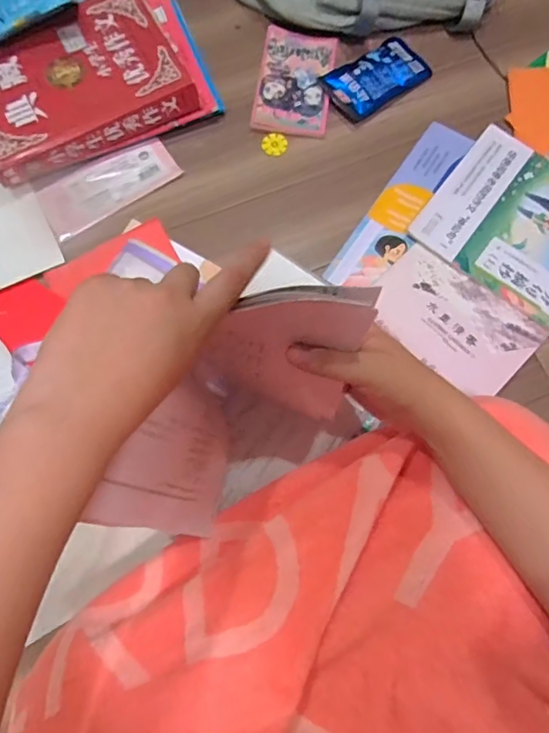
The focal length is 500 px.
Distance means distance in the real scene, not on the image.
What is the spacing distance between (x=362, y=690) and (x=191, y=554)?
16.8 centimetres

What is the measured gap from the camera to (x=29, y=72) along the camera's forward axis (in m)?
0.61

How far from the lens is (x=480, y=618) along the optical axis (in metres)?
0.34

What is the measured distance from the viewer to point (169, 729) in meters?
0.34

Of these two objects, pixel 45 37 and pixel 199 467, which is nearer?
pixel 199 467

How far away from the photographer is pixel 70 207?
59.3cm

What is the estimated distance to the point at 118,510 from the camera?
35.4 cm

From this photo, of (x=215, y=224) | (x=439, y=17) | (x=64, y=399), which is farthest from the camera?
(x=439, y=17)

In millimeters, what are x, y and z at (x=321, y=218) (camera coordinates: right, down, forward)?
(55, -174, 592)

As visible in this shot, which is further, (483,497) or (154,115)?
(154,115)

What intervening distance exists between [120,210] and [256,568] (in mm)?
433

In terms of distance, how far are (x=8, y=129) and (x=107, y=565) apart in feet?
1.65

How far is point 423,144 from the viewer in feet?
2.04

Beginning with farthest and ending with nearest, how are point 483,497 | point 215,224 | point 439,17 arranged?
point 439,17
point 215,224
point 483,497

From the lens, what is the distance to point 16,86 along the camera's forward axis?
1.979 feet

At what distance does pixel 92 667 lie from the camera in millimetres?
372

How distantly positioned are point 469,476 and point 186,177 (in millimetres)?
471

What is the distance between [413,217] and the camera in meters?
0.58

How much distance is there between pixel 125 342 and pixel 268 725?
29.0 centimetres

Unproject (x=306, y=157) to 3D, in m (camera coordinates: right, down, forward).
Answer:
(0.039, -0.255, 0.613)

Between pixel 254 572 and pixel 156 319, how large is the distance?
0.24 meters

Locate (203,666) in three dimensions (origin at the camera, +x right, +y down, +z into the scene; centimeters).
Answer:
(-5.2, 21.9, 36.6)
